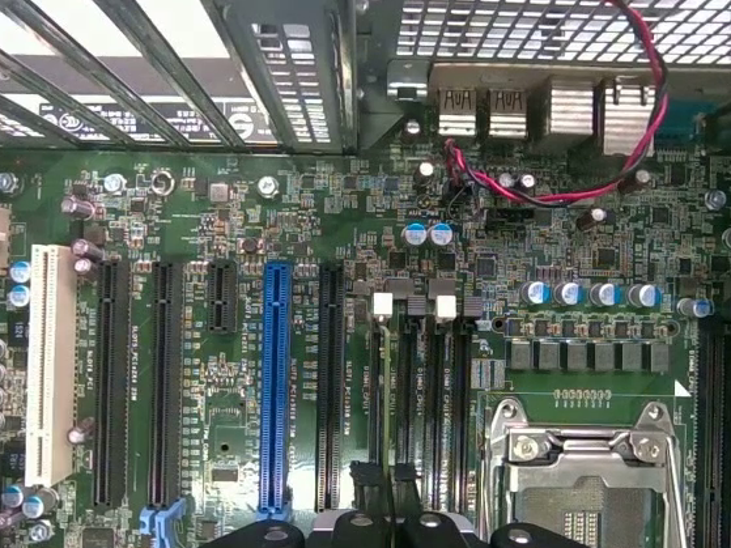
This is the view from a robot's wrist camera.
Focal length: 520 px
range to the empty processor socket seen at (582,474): 18.6 centimeters
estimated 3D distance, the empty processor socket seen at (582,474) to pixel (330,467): 9.3 centimeters
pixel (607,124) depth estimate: 16.9 centimeters
